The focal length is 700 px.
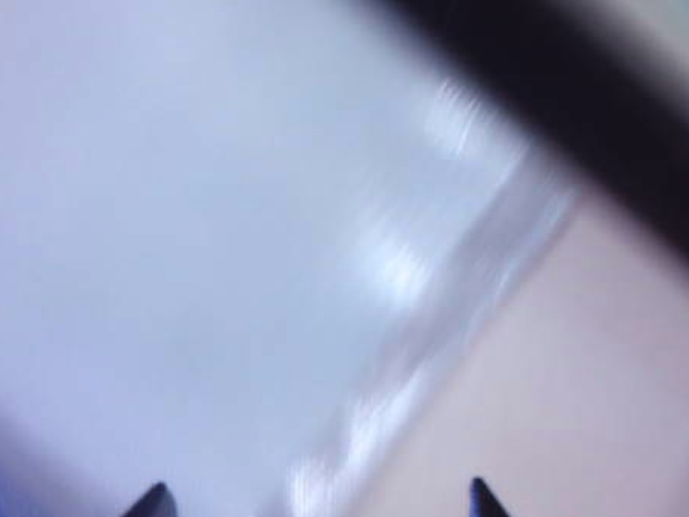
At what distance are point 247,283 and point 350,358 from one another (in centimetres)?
5.0

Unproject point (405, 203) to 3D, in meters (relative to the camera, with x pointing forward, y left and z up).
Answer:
(0.297, -0.026, 0.024)

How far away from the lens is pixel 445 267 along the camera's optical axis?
0.968 ft

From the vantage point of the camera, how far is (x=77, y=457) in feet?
0.832

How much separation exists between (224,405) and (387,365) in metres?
0.064

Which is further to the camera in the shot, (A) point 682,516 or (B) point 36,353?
(A) point 682,516

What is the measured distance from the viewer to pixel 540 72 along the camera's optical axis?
0.958ft

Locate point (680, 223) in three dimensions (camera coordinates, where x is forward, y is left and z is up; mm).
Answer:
(302, -150, 16)

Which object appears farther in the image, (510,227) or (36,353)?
(510,227)

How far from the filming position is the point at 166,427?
26.1 centimetres

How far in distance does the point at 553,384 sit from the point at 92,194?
0.200 m

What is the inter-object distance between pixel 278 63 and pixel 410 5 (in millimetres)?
65

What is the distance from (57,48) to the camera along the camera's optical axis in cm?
27.8

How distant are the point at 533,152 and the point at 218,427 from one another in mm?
180

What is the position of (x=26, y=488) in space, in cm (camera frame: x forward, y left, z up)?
(24.9, 10.6, -7.7)

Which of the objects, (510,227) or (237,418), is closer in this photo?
(237,418)

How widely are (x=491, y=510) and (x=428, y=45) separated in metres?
0.259

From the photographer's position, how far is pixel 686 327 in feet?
1.026

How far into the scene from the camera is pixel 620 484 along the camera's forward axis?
290mm

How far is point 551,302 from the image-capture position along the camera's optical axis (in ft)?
0.990

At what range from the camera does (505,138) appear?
0.313m
